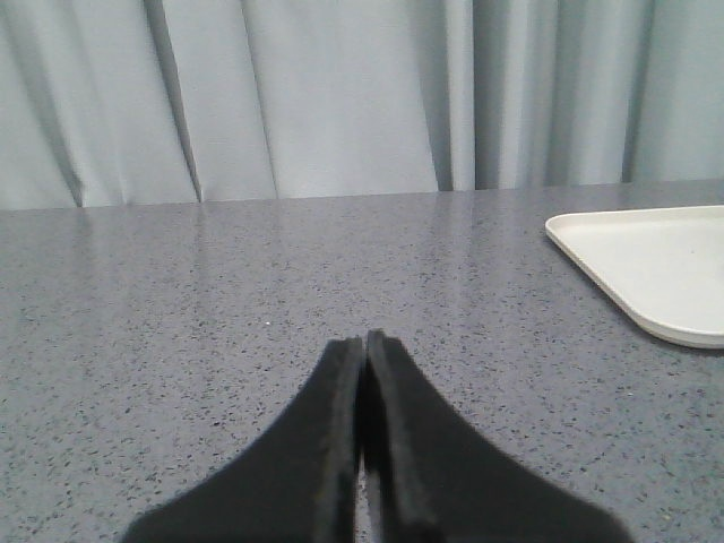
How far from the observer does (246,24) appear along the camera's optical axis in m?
0.58

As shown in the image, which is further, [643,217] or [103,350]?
[643,217]

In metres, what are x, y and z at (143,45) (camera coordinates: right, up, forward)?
(-0.228, 0.208, 0.579)

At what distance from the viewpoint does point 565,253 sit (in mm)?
444

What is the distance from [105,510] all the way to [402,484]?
0.635 feet

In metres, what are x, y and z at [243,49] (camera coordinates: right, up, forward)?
(-0.125, 0.207, 0.585)

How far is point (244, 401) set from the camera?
27.6cm

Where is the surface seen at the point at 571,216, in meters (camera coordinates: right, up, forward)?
(0.185, 0.026, 0.492)

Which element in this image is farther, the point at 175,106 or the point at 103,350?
the point at 175,106

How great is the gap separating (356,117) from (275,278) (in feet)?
0.87

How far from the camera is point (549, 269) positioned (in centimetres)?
41.4

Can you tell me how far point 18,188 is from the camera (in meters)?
0.64

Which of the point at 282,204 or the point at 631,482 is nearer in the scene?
the point at 631,482

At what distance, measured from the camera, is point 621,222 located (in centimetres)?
49.3

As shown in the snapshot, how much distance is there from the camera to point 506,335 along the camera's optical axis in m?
0.33

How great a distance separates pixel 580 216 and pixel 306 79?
0.32 meters

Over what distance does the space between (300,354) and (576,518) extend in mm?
265

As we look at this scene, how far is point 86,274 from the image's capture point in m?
0.45

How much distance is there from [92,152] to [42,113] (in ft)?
0.21

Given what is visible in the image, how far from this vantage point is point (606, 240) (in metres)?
0.46

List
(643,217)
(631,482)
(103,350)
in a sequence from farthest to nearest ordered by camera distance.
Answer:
(643,217) → (103,350) → (631,482)

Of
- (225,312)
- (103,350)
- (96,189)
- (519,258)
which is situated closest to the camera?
(103,350)

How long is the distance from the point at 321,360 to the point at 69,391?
242mm
